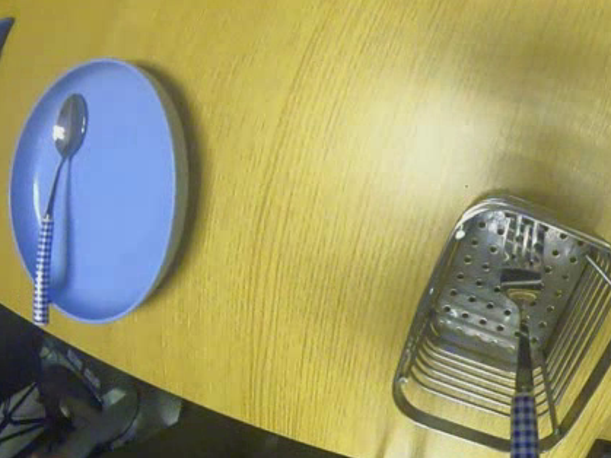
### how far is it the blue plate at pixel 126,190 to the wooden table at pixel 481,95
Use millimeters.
~257 mm.

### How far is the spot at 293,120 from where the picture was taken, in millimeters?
~297 mm.

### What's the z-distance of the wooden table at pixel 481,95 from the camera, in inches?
~9.9 in.

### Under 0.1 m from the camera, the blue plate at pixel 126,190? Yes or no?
No.

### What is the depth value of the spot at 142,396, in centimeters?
~129.7 cm.

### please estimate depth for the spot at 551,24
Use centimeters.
~23.0 cm.

